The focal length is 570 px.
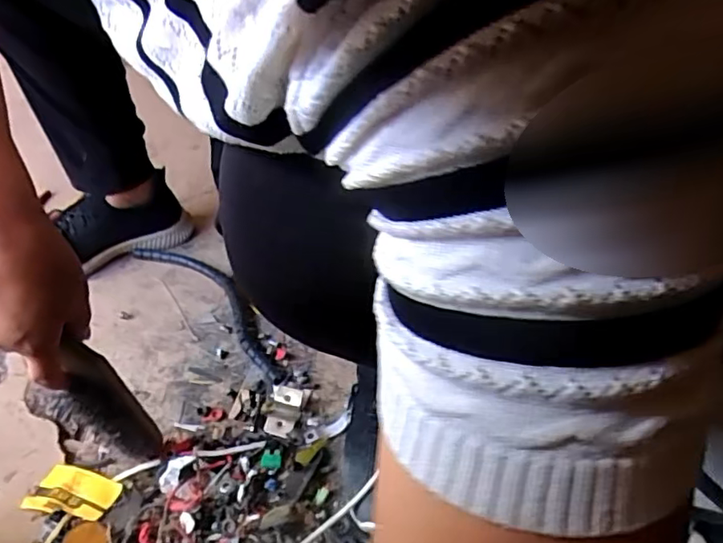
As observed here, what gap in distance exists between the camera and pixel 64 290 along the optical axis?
39.1 cm

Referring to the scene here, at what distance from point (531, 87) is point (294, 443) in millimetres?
489

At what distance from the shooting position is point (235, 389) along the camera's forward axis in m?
0.624

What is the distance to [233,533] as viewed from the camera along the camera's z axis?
1.560 ft

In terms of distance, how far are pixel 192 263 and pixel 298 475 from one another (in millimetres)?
368

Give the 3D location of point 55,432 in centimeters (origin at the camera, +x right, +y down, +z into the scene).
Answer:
(-31.9, 16.8, 58.8)

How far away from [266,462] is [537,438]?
1.464 ft

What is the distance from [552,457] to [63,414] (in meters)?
0.611

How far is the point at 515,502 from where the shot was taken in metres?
0.132

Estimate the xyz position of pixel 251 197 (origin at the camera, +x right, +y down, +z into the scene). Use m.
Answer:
(-0.045, -0.031, 0.234)

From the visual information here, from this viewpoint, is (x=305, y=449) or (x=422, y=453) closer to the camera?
(x=422, y=453)

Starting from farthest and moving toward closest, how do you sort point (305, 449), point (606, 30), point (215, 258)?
1. point (215, 258)
2. point (305, 449)
3. point (606, 30)

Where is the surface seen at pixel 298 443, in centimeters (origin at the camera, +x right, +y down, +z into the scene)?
(-6.1, 16.8, 55.6)

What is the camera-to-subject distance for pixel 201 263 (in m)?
0.777

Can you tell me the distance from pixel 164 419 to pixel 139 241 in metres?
0.310

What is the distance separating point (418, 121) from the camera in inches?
5.20

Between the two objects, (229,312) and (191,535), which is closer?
(191,535)

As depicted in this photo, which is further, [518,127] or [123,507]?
[123,507]

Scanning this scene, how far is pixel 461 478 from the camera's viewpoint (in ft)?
0.451

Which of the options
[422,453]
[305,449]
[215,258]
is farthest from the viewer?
[215,258]

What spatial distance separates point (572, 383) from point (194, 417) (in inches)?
21.13

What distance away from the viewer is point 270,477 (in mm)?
514

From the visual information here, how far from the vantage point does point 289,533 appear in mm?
483
